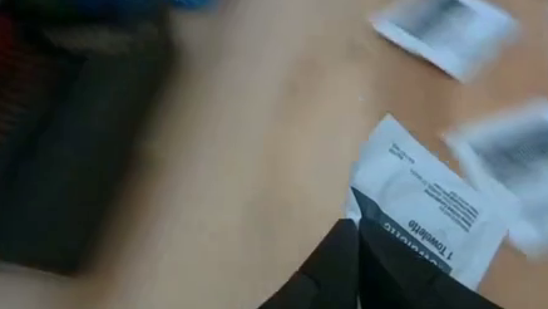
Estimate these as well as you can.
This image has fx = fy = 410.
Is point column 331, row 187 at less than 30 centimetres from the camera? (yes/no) yes
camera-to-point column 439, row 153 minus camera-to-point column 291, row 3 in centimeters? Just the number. -8.7
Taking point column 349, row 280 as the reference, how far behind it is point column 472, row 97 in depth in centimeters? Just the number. 10.7
